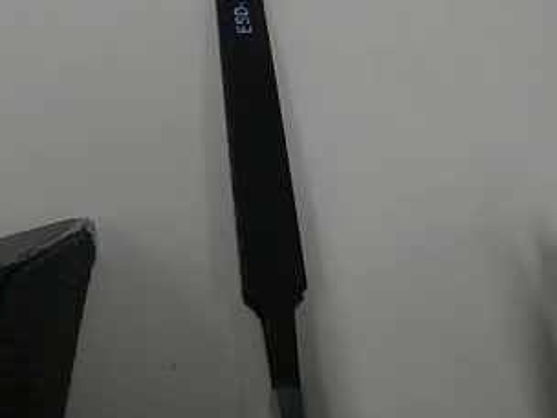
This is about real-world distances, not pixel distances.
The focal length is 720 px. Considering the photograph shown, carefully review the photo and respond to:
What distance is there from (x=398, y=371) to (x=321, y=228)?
0.078 feet

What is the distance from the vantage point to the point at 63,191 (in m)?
0.108

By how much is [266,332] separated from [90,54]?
0.058 metres

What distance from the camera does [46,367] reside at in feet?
0.263

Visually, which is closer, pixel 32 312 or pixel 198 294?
pixel 32 312

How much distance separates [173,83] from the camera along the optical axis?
120mm

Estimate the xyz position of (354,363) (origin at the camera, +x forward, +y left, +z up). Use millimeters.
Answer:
(100, -10, -21)

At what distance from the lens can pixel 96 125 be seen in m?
0.114

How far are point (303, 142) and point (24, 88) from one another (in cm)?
4.6

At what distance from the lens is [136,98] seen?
0.118 metres

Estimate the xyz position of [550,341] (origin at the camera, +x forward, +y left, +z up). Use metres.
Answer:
(0.104, -0.039, -0.019)

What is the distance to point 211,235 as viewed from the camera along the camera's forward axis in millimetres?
107

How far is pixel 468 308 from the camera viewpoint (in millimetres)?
105

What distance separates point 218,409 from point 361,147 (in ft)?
0.156

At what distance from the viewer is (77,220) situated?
10.0cm

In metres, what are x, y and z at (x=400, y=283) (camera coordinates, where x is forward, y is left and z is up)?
(0.106, -0.018, -0.011)

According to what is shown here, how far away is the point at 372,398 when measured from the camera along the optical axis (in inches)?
3.84

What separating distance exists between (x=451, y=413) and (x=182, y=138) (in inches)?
2.25

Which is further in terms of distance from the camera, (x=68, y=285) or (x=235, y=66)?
(x=235, y=66)

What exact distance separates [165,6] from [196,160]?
0.033m

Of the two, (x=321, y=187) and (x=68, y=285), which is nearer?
(x=68, y=285)
